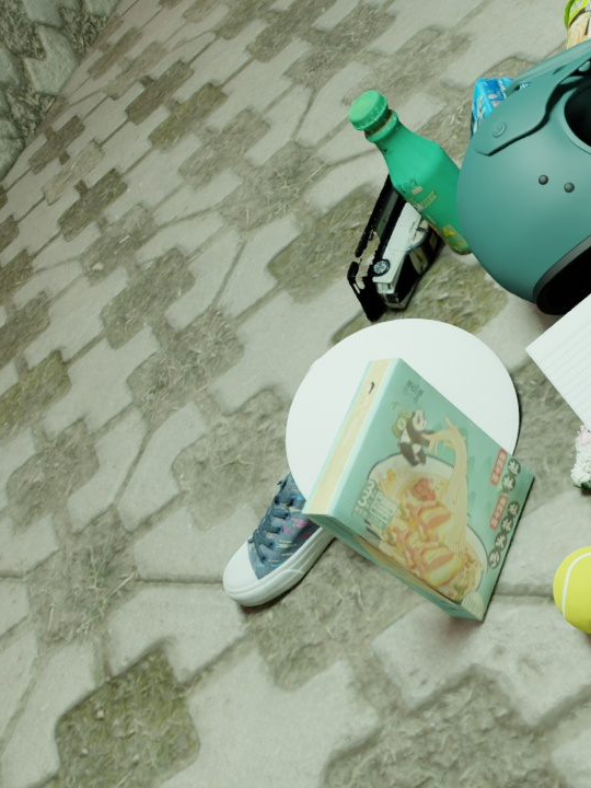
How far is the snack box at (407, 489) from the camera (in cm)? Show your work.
Endpoints: (338, 427), (511, 545)
Physical span ≈ 17.2 cm
Span in the image = √((511 - 338)² + (545 - 427)²) = 209 px
Focal length ≈ 1000 px
Depth = focal length · physical span / span in the image = 1000 · 17.2 / 209 = 82.3 cm
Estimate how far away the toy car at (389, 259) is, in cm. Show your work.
Endpoints: (416, 209), (366, 316)
Physical span ≈ 14.0 cm
Span in the image = √((416 - 366)² + (316 - 209)²) = 118 px
Depth = focal length · physical span / span in the image = 1000 · 14.0 / 118 = 118.6 cm
